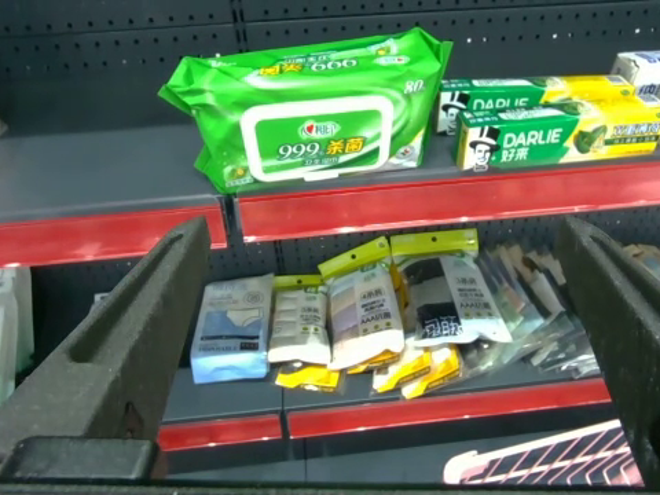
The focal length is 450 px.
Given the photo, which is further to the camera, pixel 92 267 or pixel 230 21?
pixel 92 267

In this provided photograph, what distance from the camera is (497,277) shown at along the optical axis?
79.6cm

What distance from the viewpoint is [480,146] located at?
1.238 ft

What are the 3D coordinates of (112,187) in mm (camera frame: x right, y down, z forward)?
(-194, -53, 411)

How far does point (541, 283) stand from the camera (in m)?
0.786

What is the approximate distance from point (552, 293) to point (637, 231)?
335 millimetres

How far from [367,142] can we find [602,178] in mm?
226

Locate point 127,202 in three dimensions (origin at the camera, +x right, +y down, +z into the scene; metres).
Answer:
(-0.173, -0.038, 0.393)

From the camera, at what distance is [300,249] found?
829 mm

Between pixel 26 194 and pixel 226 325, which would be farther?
pixel 226 325

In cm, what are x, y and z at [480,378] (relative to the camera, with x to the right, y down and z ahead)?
(23.8, 20.8, 71.3)

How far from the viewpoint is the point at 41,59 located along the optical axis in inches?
23.04

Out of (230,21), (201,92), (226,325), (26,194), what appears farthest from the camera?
(226,325)

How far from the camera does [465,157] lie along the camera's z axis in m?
0.383

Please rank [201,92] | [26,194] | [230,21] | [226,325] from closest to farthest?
[201,92] < [26,194] < [230,21] < [226,325]

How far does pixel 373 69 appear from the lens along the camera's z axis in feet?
1.055

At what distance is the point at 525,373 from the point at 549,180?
16.98 inches

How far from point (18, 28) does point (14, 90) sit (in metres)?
0.073

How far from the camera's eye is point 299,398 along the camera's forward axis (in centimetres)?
71.2

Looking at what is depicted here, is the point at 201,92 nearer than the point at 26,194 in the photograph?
Yes

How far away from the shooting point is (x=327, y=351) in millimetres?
724

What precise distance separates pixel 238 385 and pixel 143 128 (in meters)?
0.424

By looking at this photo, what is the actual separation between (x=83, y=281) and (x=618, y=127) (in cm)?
85.8
